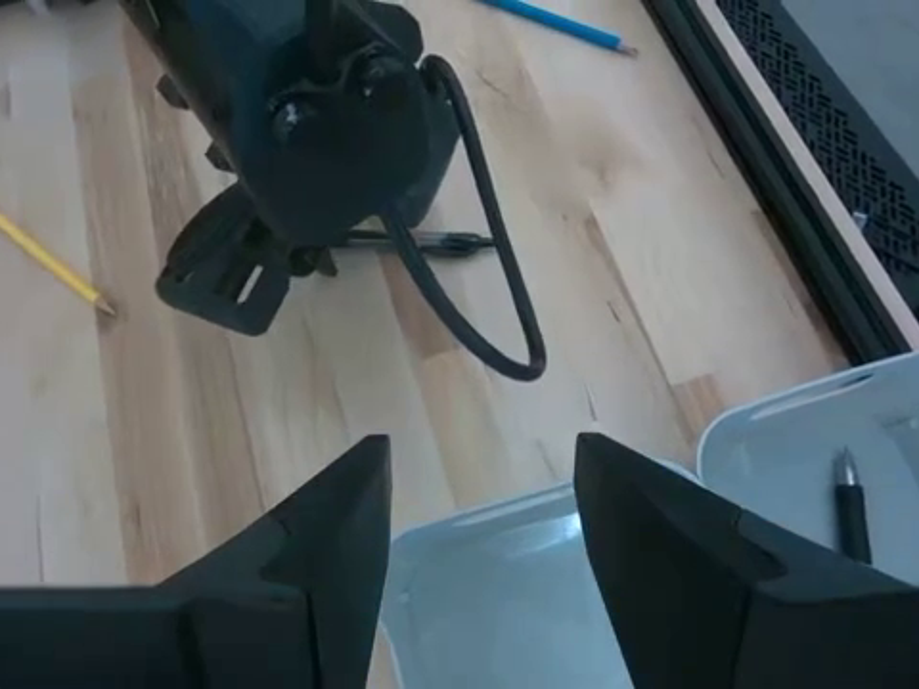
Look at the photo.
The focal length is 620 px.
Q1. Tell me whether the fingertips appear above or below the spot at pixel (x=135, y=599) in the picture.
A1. Above.

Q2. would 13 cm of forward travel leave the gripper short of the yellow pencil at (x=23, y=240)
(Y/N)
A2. Y.

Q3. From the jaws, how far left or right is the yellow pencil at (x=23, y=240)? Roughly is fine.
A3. 0.27 m left.

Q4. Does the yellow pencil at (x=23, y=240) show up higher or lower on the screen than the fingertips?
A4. Higher.

